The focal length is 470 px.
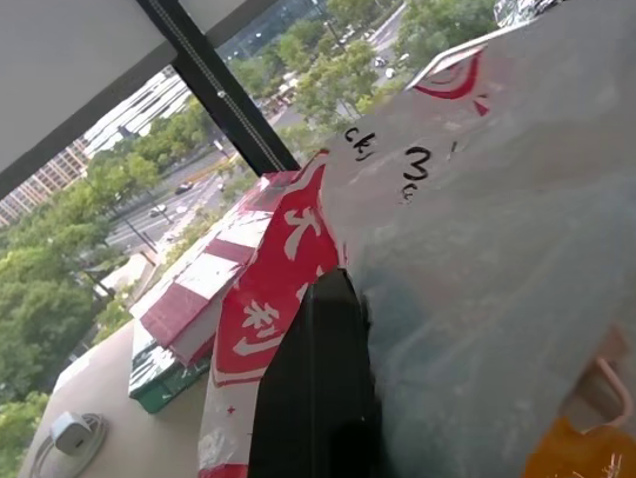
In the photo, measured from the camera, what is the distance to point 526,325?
0.071 m

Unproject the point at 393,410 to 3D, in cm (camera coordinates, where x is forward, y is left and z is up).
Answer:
(6.5, -1.1, -2.4)

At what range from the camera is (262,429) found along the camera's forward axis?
65 millimetres

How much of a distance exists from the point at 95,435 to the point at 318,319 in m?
0.534

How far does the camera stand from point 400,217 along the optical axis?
94mm

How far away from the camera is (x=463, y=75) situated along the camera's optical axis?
12.8 centimetres

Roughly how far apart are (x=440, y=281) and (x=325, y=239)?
0.069 meters

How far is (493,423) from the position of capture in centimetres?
6.2

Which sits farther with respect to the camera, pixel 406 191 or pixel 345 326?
pixel 406 191

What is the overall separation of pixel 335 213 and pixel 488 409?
2.67 inches

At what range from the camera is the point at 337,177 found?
13.2 cm

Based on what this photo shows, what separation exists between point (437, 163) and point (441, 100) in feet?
0.091

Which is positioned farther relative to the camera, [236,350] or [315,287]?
[236,350]

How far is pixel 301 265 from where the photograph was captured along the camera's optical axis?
13.7cm

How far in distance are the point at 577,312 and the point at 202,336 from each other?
16.83 inches

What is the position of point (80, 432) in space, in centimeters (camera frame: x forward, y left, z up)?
(50.3, 26.8, -21.9)

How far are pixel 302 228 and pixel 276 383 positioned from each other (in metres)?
0.076

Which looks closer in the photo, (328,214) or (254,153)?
(328,214)

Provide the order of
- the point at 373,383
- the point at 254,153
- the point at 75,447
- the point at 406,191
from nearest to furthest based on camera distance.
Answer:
1. the point at 373,383
2. the point at 406,191
3. the point at 75,447
4. the point at 254,153

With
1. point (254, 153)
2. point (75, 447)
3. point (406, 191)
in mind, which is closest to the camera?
point (406, 191)

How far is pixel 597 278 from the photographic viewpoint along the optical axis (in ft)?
0.254

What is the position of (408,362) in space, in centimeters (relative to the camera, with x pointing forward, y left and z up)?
(6.8, -1.3, -1.8)

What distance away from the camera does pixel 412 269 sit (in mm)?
78
